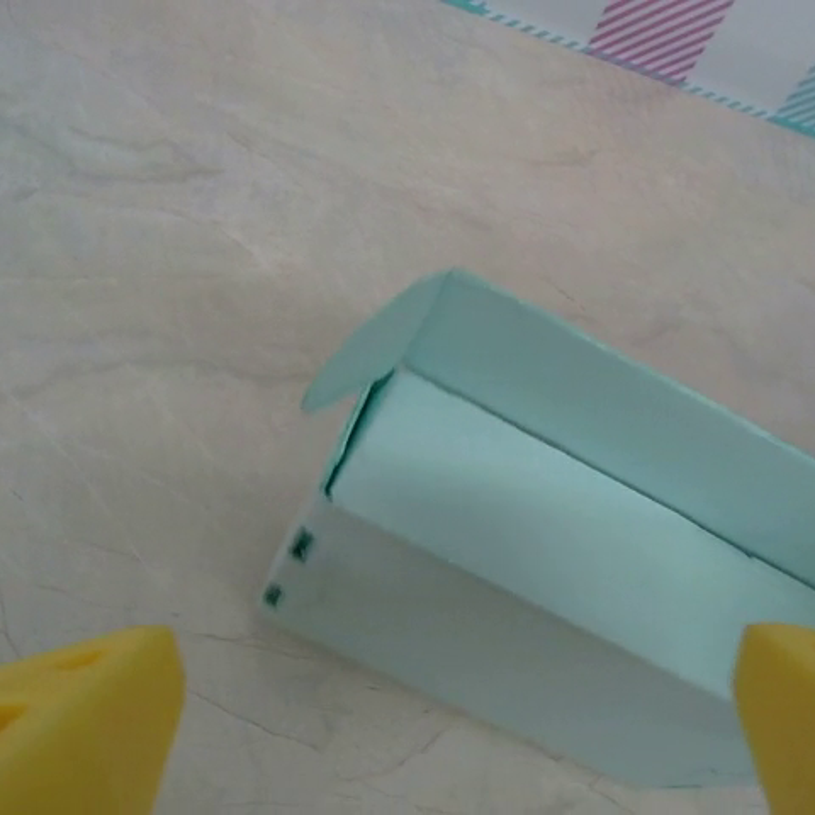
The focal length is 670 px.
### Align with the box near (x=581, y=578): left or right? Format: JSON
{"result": "right"}

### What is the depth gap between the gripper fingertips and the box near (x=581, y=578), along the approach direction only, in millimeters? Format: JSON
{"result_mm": 56}

